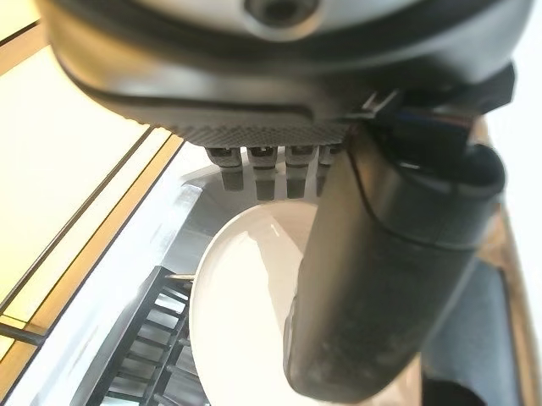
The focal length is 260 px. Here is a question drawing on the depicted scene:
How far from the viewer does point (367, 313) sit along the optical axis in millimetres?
62

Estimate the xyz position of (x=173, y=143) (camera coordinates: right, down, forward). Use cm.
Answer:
(-24.3, -15.7, 57.3)

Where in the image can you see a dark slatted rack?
[145,347]

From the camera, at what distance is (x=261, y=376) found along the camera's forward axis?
0.207m

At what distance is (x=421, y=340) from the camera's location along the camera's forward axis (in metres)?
0.066

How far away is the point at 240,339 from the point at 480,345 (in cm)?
16.9

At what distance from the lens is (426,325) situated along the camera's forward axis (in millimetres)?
63

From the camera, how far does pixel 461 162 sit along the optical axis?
0.157ft

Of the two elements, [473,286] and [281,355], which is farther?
[281,355]

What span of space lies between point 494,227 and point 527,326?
0.042m

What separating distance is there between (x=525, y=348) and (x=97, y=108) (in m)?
0.705

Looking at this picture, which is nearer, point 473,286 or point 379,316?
point 379,316

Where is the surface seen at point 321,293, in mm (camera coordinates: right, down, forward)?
(10, 21, 68)

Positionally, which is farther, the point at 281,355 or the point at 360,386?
the point at 281,355

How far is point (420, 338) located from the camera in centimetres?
6.6

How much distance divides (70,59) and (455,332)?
144 millimetres

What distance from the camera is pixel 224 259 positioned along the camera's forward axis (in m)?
0.232

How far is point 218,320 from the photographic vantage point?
0.226 meters
